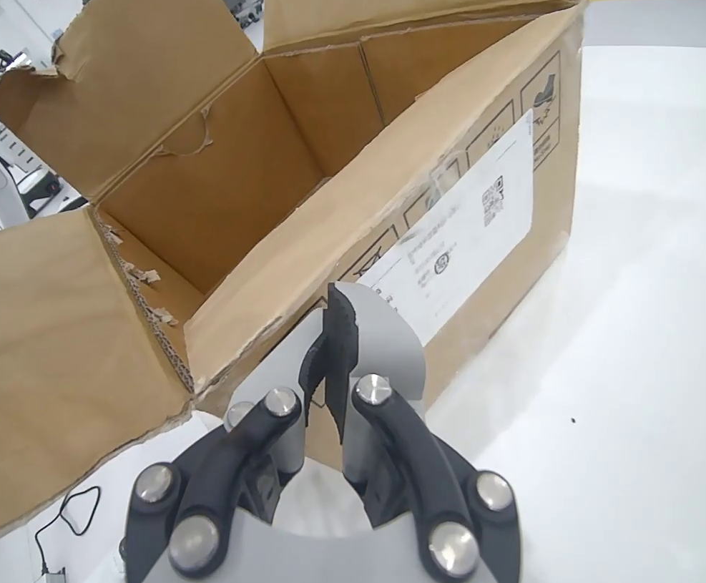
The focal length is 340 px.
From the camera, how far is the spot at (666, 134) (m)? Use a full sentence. The distance between the lens and the spot at (666, 134) is 0.285 m.
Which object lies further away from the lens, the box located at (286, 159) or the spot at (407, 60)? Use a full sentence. Between the box located at (286, 159) and the spot at (407, 60), the object deeper in the scene is the box located at (286, 159).
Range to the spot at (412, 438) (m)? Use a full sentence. The estimated depth of the spot at (412, 438) from the camera is 0.078 m.
